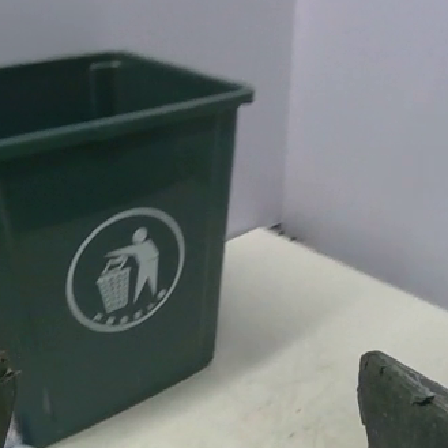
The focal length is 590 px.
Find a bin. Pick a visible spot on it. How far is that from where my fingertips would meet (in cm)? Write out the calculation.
Where the fingertips would meet: at (182, 360), depth: about 14.9 cm
Bin: at (59, 157), depth: about 46.3 cm
Ahead = object depth - fingertip depth = 46.3 - 14.9 = 31.4 cm
Right of the fingertips: about -10.7 cm
Down from the fingertips: about -12.4 cm
Total distance = sqrt(ahead^2 + right^2 + down^2) = sqrt(31.4^2 + (-10.7)^2 + (-12.4)^2) = 35.4 cm
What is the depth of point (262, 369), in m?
0.737
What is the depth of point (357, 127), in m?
0.911
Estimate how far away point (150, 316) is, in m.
0.620
